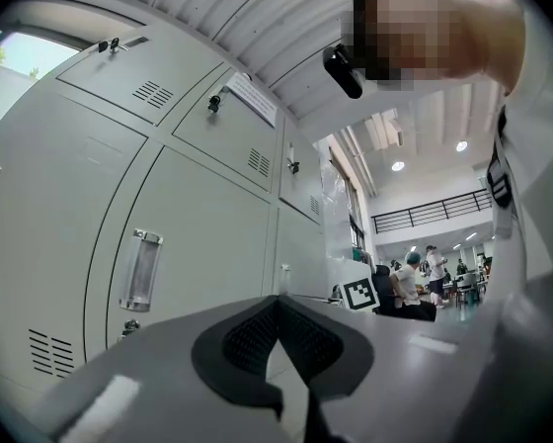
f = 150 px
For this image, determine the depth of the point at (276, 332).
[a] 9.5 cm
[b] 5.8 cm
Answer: [a]
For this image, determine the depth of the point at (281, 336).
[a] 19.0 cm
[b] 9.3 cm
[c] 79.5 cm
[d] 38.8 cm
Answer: [b]
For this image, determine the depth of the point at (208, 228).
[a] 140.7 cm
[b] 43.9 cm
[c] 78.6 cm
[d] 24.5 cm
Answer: [d]
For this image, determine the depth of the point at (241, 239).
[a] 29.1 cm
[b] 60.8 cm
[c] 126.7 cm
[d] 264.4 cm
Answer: [a]
